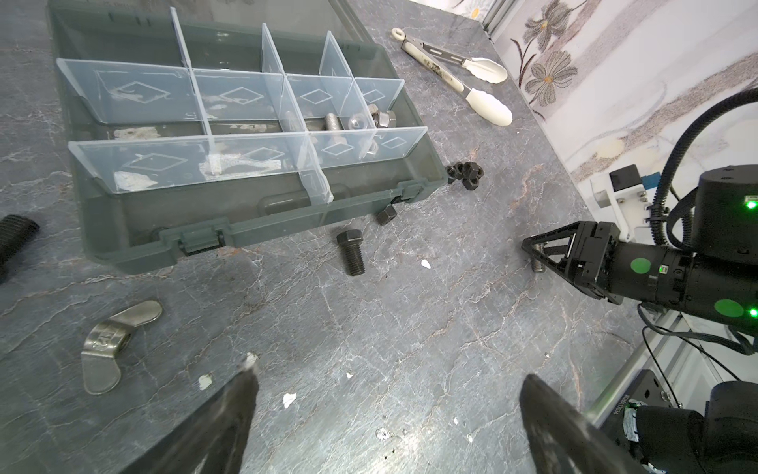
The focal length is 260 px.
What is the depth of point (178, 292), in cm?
19.9
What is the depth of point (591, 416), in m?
0.33
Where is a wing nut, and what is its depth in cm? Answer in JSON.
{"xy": [111, 341], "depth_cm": 16.3}
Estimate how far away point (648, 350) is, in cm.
42.2
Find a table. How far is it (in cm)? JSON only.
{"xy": [409, 348], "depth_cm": 26.0}
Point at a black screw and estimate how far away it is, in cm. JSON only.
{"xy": [350, 252], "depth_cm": 25.5}
